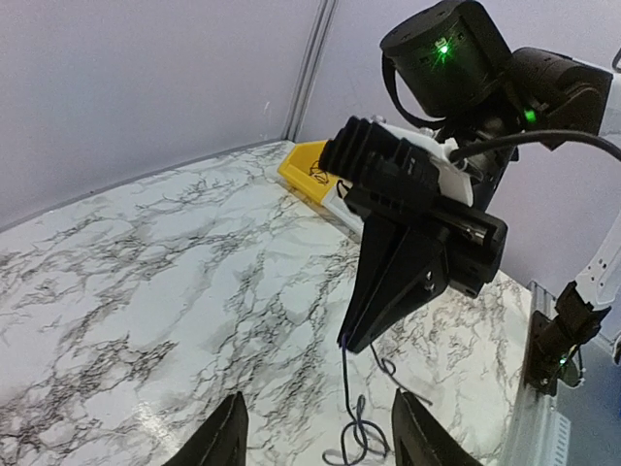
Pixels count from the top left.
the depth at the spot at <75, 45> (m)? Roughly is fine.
0.32 meters
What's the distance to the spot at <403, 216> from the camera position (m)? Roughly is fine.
0.18 meters
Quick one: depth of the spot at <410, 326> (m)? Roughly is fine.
0.44 meters
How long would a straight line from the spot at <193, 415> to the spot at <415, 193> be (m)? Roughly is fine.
0.28 meters
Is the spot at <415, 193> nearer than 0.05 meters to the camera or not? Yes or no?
No
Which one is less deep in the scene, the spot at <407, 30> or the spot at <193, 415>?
The spot at <407, 30>
